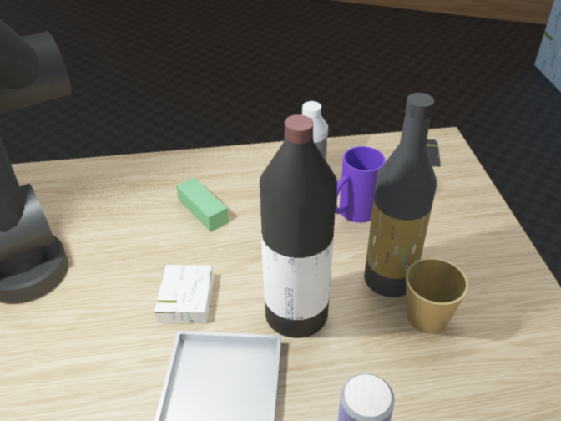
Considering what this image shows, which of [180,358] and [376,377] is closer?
[376,377]

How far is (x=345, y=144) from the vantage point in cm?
109.4

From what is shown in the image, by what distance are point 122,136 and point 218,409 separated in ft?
7.06

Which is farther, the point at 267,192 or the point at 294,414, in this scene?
the point at 294,414

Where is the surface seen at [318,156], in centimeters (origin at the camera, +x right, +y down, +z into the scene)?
(4.1, -5.7, 61.0)

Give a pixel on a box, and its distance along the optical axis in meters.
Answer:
[184, 294], 0.791 meters

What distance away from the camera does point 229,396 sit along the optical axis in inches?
27.60

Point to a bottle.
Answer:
(401, 204)

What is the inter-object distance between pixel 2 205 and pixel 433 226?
62.5 centimetres

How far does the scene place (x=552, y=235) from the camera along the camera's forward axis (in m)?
2.15

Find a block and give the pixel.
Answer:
(202, 204)

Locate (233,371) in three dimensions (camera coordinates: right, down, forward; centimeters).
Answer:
(-5.9, 20.2, 72.7)

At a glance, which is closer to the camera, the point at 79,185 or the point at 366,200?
the point at 366,200

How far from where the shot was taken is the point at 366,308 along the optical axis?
0.80m

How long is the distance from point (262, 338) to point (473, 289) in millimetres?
318

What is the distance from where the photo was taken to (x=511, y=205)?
2276mm

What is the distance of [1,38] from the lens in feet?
2.15

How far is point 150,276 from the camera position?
0.85m

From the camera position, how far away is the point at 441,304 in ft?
2.32

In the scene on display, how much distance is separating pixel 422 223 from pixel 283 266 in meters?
0.19
